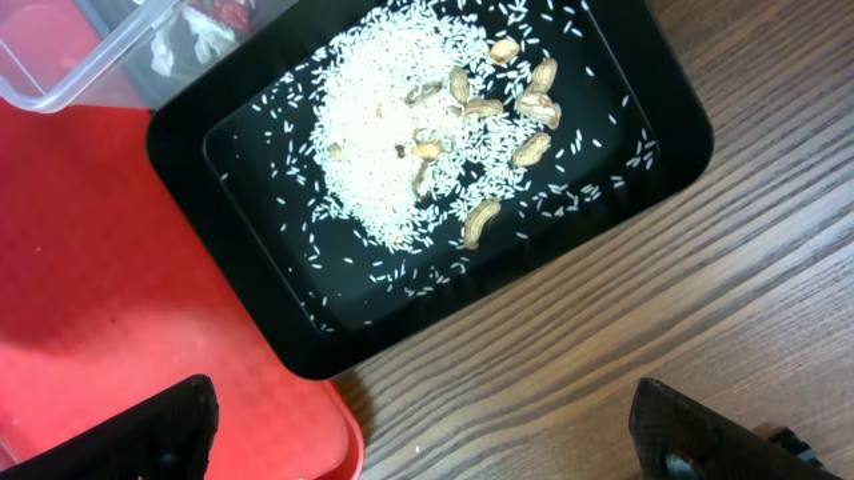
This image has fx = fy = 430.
Input: How big is the sideways gap from the hand to the black tray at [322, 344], and which way? Reply in plain English.
Output: Looks like 6.9 cm left.
Input: how far till the fingertips are even with the black tray
Reply in plain English.
Output: Around 16.4 cm to go.
